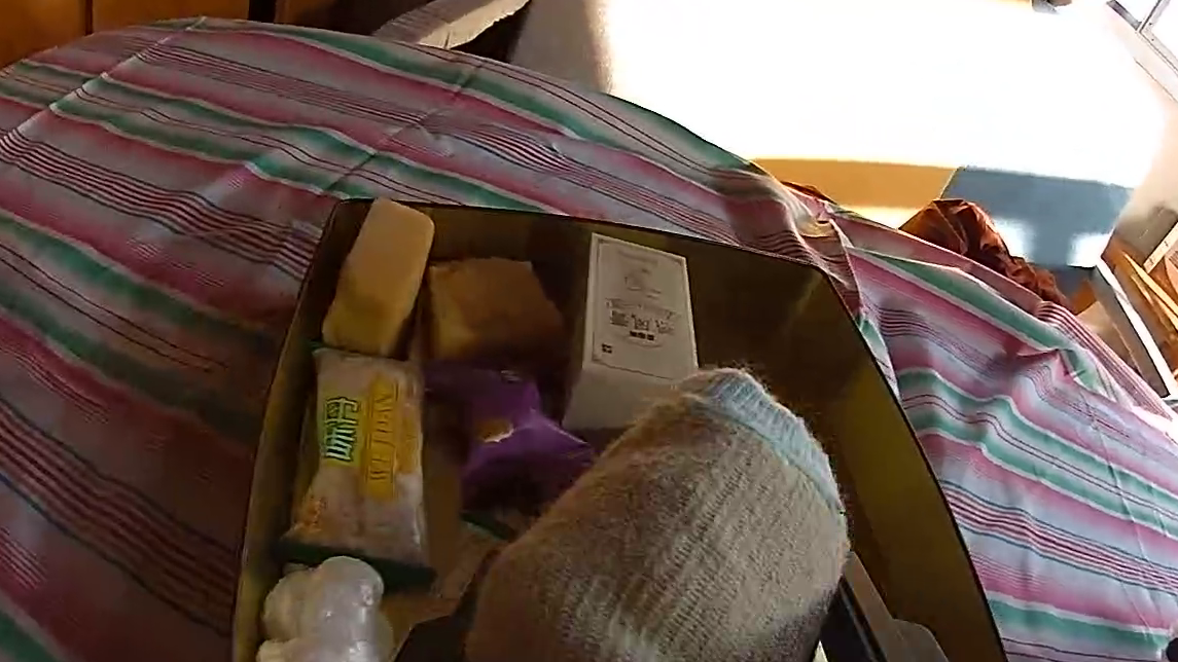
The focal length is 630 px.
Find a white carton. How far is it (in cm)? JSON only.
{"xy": [638, 326], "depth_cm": 27.5}
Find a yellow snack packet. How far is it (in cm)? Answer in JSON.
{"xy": [365, 470], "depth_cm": 20.9}
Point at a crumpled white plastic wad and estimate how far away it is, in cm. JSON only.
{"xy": [324, 634], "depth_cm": 15.9}
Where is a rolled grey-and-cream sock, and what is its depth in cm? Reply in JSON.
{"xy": [664, 593], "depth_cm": 8.9}
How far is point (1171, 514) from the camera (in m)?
0.50
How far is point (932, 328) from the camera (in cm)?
48.4
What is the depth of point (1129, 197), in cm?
93.2
